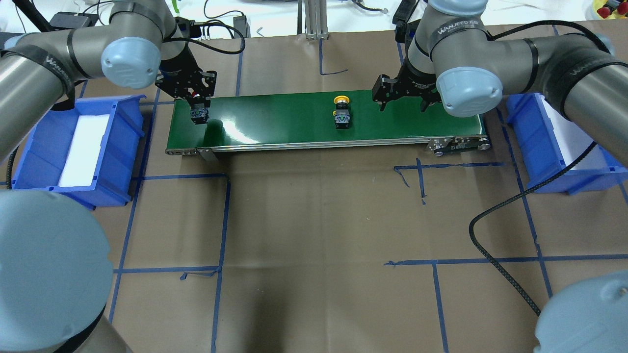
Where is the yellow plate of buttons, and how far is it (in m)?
(606, 9), 1.126 m
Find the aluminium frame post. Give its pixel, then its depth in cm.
(316, 14), 98.6 cm
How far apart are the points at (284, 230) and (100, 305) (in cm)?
55.4
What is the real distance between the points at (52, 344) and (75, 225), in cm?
8.7
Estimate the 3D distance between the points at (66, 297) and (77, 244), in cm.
4.0
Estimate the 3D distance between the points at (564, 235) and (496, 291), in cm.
21.5
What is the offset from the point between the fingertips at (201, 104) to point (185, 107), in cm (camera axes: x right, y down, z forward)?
-6.5, -0.6, 7.1
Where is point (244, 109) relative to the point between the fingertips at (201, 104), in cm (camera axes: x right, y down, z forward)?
9.2, -0.1, 6.4
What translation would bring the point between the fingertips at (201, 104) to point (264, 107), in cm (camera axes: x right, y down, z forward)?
14.4, -0.5, 6.2
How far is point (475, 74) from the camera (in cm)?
43.8
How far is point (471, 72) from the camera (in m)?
0.440
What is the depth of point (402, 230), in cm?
80.9
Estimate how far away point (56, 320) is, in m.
0.245
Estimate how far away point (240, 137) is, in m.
0.862
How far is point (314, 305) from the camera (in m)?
0.751
